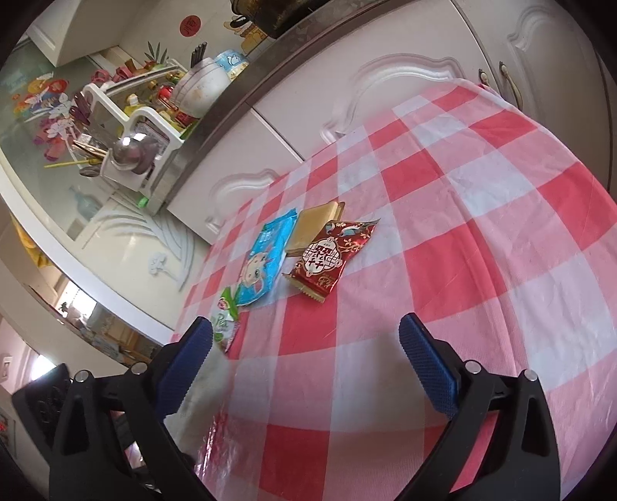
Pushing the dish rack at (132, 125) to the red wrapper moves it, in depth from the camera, closer
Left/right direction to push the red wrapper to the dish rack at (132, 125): left.
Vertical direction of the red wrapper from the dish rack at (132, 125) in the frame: down
